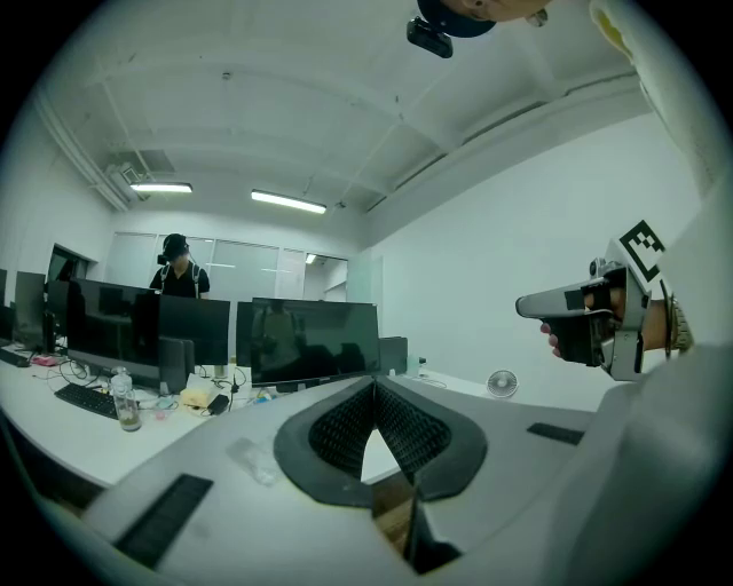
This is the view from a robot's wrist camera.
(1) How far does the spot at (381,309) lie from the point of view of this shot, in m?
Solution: about 2.85 m
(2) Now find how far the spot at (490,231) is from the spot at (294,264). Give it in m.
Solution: about 3.06 m
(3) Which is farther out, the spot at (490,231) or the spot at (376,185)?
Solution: the spot at (376,185)
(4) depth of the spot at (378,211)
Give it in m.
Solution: about 3.64 m
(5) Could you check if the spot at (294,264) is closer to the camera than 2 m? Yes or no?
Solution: no
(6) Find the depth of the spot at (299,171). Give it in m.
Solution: about 2.56 m
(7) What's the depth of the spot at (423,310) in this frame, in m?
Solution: about 2.12 m
